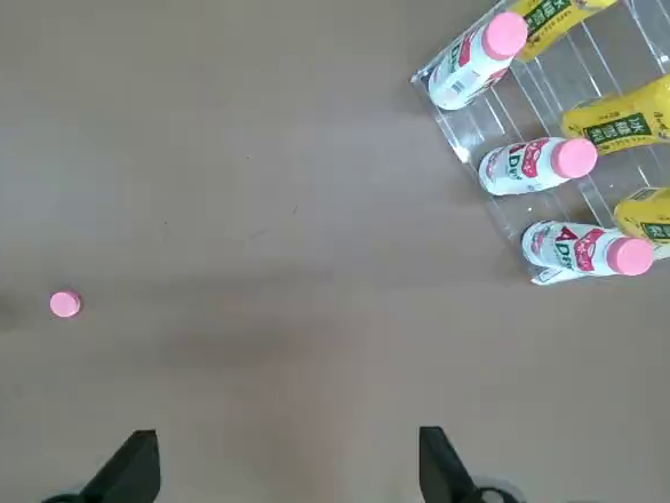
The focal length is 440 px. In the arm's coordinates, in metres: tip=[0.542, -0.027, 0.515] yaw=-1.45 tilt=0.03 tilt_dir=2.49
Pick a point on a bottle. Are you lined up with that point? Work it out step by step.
Bottle: at (473, 63)
Where the gripper would land: (319, 266)
Gap right in the picture ≈ 0.167 m
Gap up in the picture ≈ 0.232 m
Picture right, in the arm's axes = (cos(yaw), sin(yaw)) = (cos(-1.45), sin(-1.45)) = (0.121, -0.993)
Picture up, in the arm's axes = (-sin(yaw), cos(yaw)) = (0.993, 0.121)
Move = gap right × picture right + gap up × picture up = 0.167 × (0.121, -0.993) + 0.232 × (0.993, 0.121) = (0.251, -0.138) m
Goal = tip + move = (0.542, -0.027) + (0.251, -0.138) = (0.793, -0.165) m
Distance to move = √(0.251² + (-0.138)²) = 0.286 m
Lined up (within 0.02 m)? 0.286 ≥ 0.02, so no
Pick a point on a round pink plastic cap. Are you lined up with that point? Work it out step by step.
Round pink plastic cap: at (507, 31)
Where the gripper would land: (319, 266)
Gap right in the picture ≈ 0.186 m
Gap up in the picture ≈ 0.247 m
Picture right, in the arm's axes = (cos(yaw), sin(yaw)) = (cos(-1.45), sin(-1.45)) = (0.121, -0.993)
Picture up, in the arm's axes = (-sin(yaw), cos(yaw)) = (0.993, 0.121)
Move = gap right × picture right + gap up × picture up = 0.186 × (0.121, -0.993) + 0.247 × (0.993, 0.121) = (0.268, -0.155) m
Goal = tip + move = (0.542, -0.027) + (0.268, -0.155) = (0.810, -0.182) m
Distance to move = √(0.268² + (-0.155)²) = 0.310 m
Lined up (within 0.02 m)? 0.310 ≥ 0.02, so no
